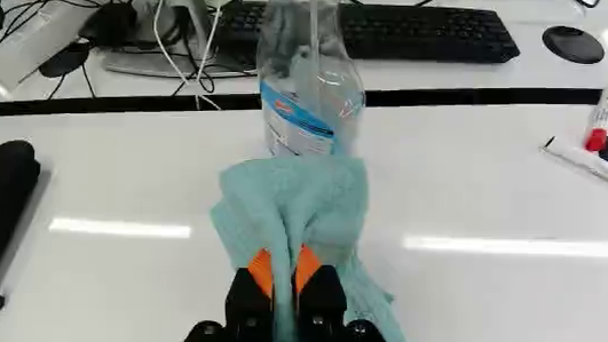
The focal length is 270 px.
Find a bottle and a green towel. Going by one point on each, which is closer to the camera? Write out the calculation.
Bottle: pixel (313, 95), depth: about 22.6 cm
Green towel: pixel (283, 204), depth: about 15.4 cm
Depths: 15.4 < 22.6
Answer: green towel
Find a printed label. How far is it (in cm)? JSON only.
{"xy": [295, 133], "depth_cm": 26.1}
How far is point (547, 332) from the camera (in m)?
0.247
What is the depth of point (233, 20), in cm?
41.3
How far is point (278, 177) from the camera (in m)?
0.161
